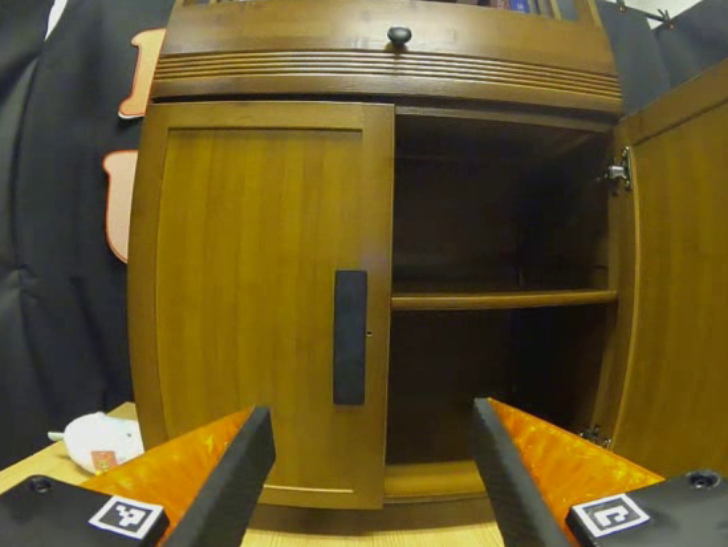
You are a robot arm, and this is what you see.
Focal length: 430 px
In this image, the depth of point (55, 61) is roughly 82 centimetres.
Measured in 3D, the distance from point (304, 311) to point (187, 240) is 15 centimetres.
Looking through the camera, point (187, 240) is about 41 centimetres away.
Point (366, 308) sits 42 centimetres from the camera.
